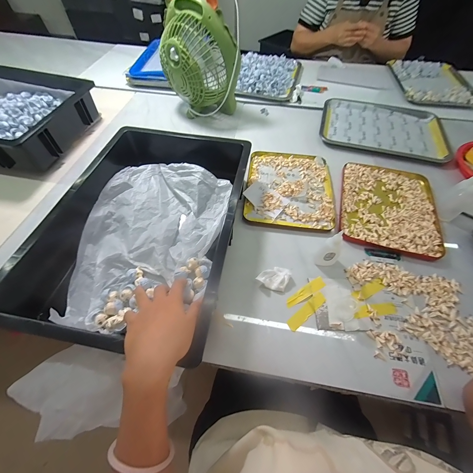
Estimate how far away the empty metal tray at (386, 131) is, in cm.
66.5
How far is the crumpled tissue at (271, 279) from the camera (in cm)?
40.5
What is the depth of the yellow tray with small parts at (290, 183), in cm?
52.9
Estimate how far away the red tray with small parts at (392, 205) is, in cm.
49.8
